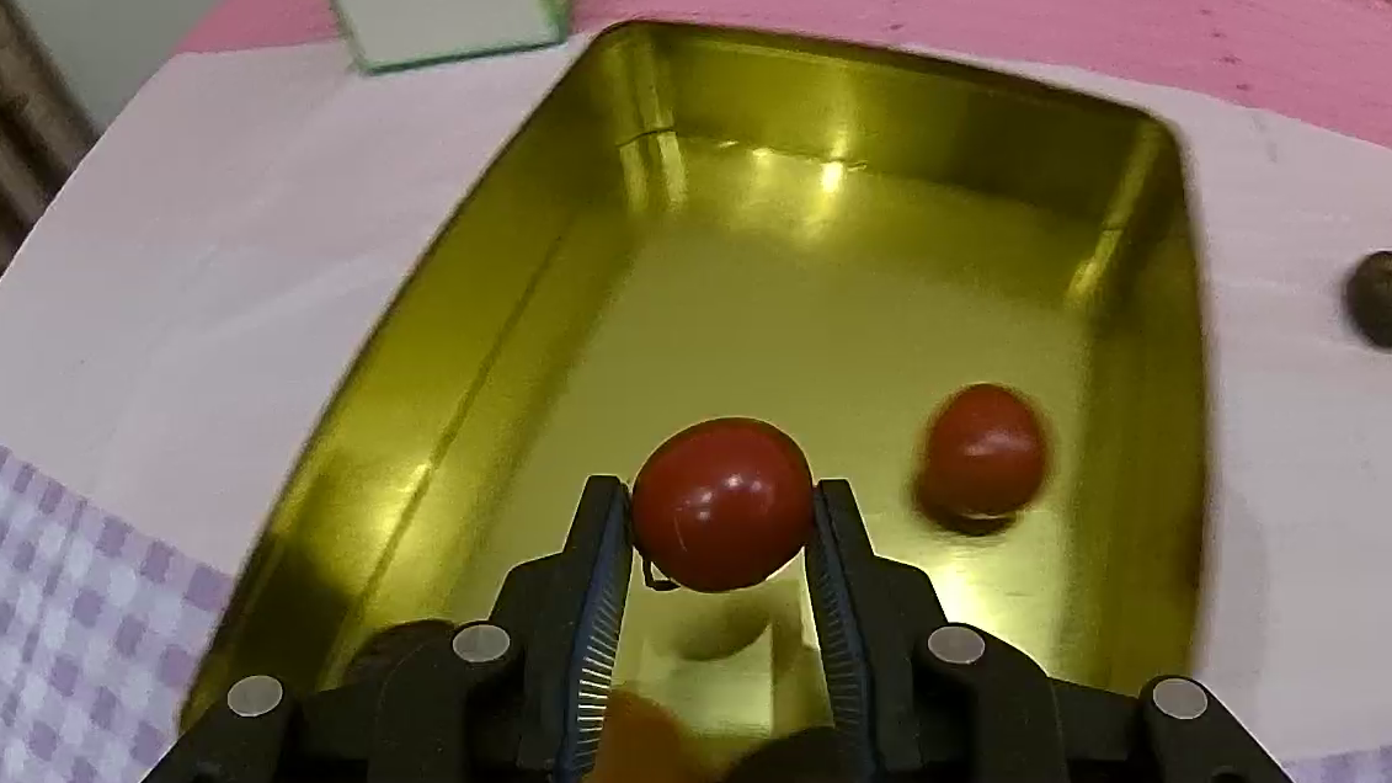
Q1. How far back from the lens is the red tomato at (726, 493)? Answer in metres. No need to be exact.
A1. around 0.11 m

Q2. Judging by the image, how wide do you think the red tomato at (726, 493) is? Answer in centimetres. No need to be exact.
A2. around 3 cm

